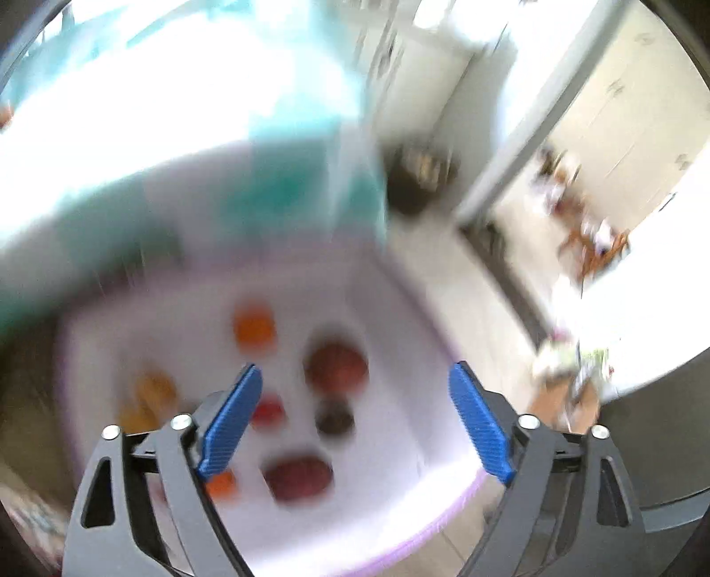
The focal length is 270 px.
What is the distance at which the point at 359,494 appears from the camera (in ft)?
0.754

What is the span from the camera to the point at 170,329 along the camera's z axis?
0.195 meters

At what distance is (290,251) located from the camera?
0.634 ft

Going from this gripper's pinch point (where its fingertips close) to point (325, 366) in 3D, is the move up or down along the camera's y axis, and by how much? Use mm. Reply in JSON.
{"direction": "down", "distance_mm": 42}

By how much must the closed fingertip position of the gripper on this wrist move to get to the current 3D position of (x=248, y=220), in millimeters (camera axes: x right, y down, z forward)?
(-63, -78, 13)

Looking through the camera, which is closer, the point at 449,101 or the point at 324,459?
the point at 324,459

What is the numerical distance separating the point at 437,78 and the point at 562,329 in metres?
1.310

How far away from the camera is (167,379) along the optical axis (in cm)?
22.1

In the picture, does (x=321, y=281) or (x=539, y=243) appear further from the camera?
(x=539, y=243)

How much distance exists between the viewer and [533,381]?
0.915 meters

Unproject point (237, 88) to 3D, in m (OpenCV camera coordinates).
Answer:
(-0.065, -0.112, 0.106)

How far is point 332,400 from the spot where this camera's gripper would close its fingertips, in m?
0.166

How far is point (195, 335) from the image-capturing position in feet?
0.718

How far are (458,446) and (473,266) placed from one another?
1.031 metres

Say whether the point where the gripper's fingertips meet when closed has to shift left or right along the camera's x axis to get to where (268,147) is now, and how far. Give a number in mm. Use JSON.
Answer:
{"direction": "left", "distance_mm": 40}

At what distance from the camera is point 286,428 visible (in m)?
0.247

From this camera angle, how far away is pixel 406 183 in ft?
3.093

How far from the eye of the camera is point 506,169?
0.930 metres

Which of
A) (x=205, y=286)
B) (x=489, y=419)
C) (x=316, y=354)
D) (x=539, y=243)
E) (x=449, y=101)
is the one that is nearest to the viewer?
(x=489, y=419)

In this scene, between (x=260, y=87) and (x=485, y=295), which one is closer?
(x=260, y=87)

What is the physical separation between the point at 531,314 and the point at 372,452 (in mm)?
1164

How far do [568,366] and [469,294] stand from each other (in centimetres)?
57.5

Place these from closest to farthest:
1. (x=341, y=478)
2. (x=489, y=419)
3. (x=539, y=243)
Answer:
(x=489, y=419)
(x=341, y=478)
(x=539, y=243)

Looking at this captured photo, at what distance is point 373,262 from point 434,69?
0.910m

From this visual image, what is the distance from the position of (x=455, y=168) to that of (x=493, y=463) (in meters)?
1.182

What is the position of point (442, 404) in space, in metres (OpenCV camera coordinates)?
(0.079, 0.103, 0.230)

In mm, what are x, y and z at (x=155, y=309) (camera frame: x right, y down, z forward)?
(-156, 12, 170)
